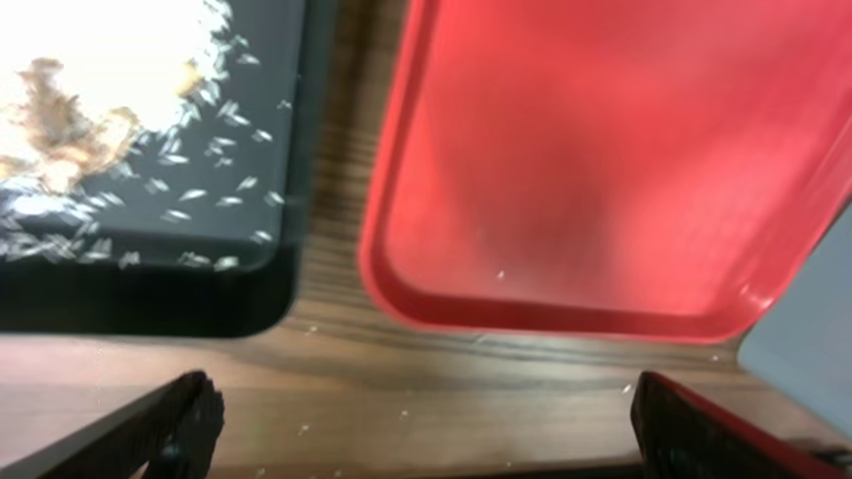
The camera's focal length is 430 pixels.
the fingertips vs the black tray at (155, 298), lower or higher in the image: Lower.
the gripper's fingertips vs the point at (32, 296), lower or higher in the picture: Lower.
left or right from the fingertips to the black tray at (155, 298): Left.
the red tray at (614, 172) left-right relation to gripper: Right.
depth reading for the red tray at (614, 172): 0.235 m.
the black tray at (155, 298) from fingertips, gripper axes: 0.113 m left, then 0.028 m down, then 0.079 m forward.
